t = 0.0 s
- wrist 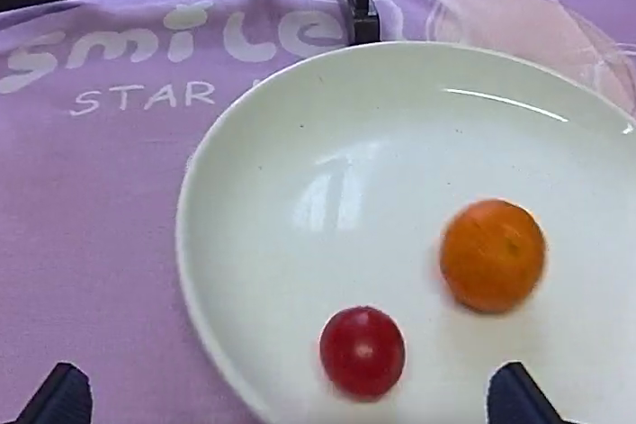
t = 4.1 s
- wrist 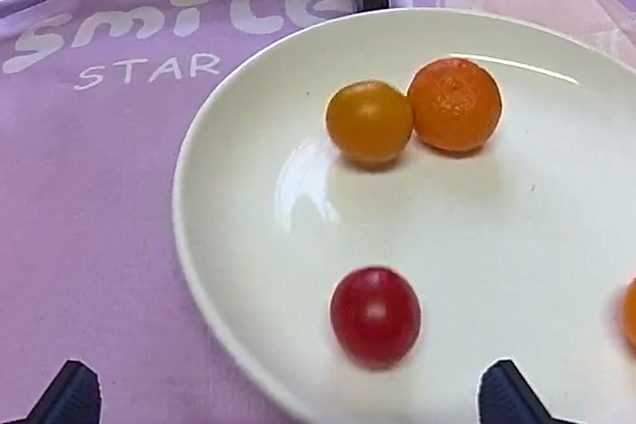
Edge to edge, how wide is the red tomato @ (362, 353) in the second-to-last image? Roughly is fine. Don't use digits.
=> Three centimetres.
